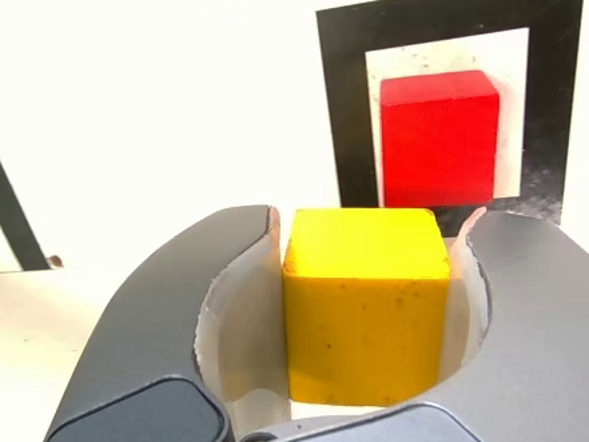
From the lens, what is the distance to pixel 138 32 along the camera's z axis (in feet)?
0.740

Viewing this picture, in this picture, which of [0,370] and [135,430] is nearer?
[135,430]

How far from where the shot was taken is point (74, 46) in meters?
0.232

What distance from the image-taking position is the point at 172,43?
0.740 feet

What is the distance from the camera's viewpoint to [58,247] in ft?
0.934

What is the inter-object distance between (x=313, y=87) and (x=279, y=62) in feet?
0.057

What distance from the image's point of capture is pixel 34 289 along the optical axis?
30.1 centimetres

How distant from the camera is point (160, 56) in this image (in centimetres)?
22.9

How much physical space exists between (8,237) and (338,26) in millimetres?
211

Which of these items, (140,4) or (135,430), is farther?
(140,4)

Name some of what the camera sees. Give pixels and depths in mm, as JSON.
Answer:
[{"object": "red cube", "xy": [440, 138], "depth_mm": 185}]

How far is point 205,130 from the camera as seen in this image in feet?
0.791

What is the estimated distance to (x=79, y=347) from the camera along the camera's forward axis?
0.318 metres

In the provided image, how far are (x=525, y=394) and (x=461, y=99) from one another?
0.135 m

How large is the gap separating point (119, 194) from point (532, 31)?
0.645 ft

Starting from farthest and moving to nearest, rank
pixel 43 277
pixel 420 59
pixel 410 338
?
pixel 43 277 → pixel 420 59 → pixel 410 338

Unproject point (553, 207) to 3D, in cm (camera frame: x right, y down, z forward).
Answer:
(11.4, -0.6, 23.4)

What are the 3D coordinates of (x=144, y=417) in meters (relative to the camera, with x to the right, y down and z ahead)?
(-0.020, 0.026, 0.068)
